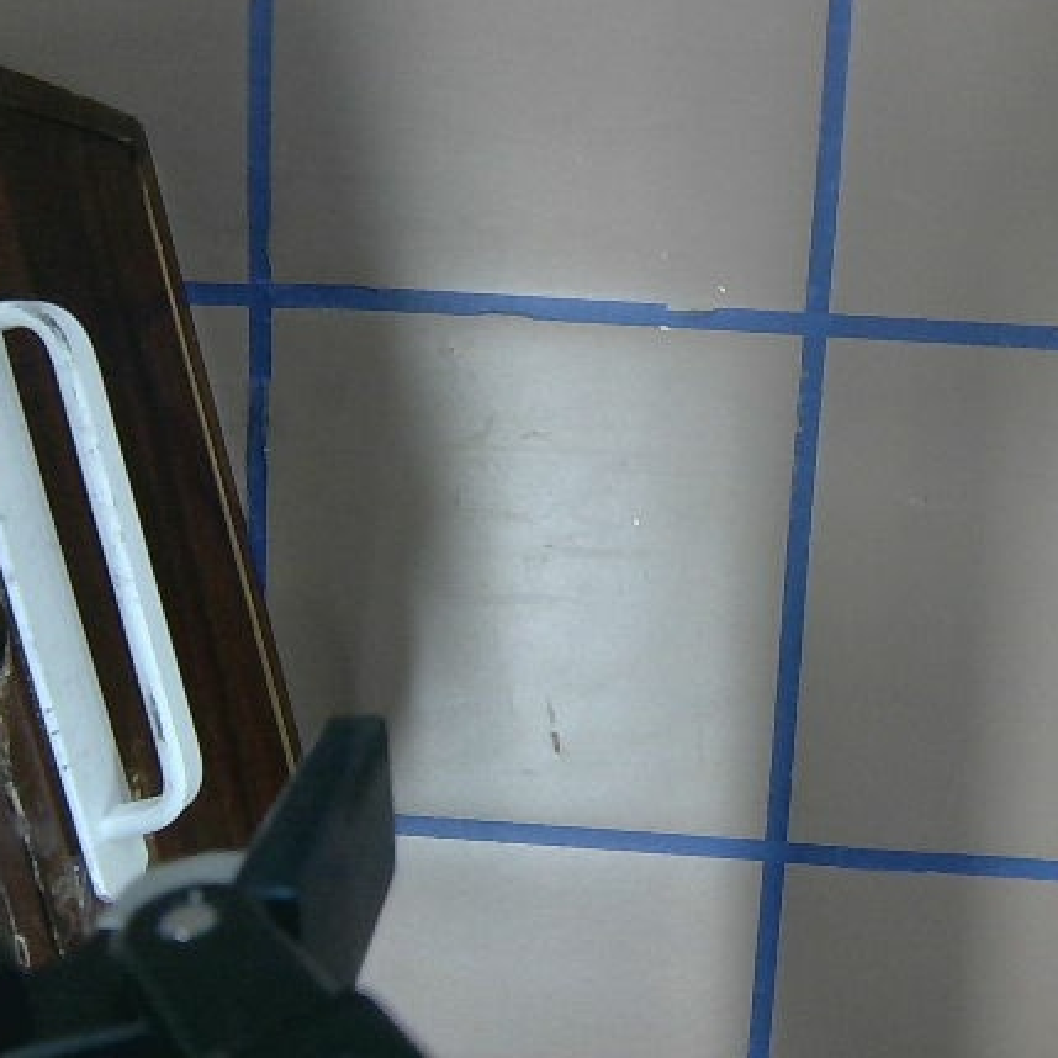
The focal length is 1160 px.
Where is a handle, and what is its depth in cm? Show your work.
Position in the image: (114, 822)
Opposite edges: (3, 301), (148, 831)
Size in the image = √((148 − 3)² + (831 − 301)²) = 549 px
Actual size ≈ 16.5 cm
Distance from the camera = focal length × actual size / size in the image = 1160 × 16.5 / 549 = 34.9 cm
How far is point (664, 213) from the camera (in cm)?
48.7
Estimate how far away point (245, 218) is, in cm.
49.5
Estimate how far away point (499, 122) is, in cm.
48.5
